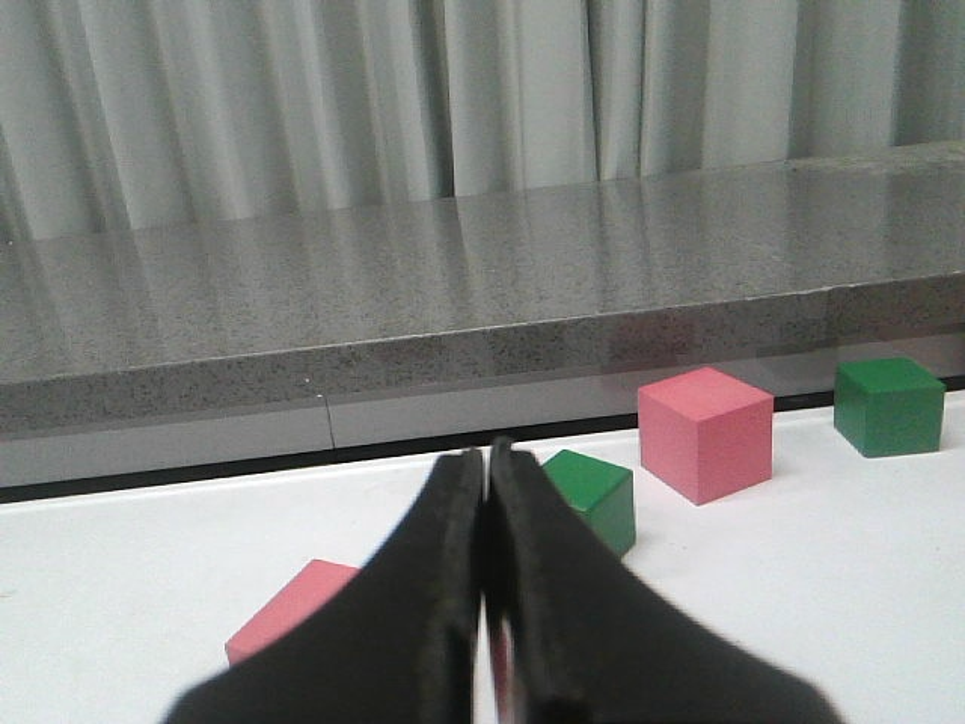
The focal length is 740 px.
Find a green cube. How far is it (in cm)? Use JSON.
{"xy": [591, 495], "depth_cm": 40.1}
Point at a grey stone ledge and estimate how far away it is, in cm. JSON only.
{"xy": [453, 302], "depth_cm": 60.3}
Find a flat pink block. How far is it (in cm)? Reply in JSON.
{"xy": [288, 608], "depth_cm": 32.6}
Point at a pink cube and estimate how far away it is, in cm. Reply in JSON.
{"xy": [704, 435], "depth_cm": 45.2}
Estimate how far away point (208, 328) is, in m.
0.61
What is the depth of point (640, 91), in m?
1.11
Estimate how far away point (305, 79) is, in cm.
108.7
